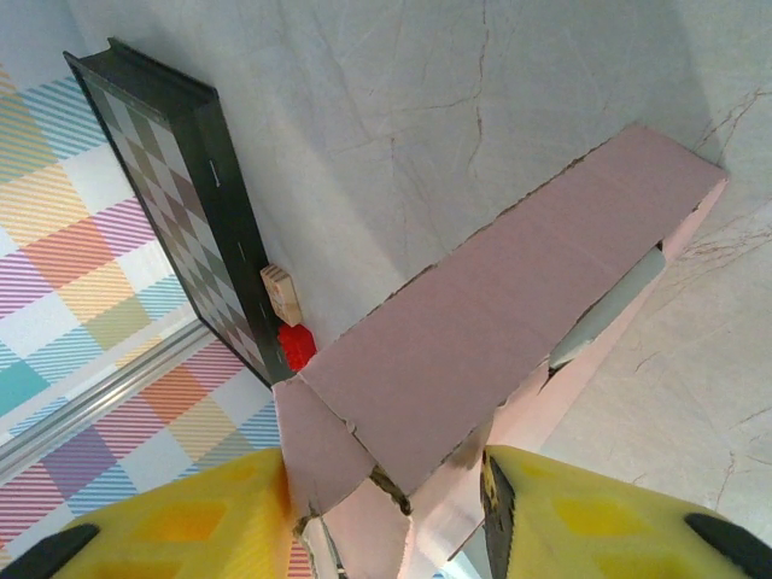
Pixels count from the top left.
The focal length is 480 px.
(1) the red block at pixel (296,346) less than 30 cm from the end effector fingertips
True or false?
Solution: false
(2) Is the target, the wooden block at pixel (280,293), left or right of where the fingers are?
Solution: For the wooden block at pixel (280,293), it's left.
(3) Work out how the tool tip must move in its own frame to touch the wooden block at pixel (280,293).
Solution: It's 9.5 cm to the left, 12.1 cm down and 32.0 cm forward.
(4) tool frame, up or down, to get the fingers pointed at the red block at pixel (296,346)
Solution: For pointing at the red block at pixel (296,346), the required vertical shift in the gripper's own frame is down.
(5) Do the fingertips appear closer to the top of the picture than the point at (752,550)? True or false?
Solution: True.
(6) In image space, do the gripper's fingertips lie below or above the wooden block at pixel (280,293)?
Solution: The gripper's fingertips appear below the wooden block at pixel (280,293) in the photo.
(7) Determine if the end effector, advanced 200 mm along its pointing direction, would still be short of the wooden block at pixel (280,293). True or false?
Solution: true
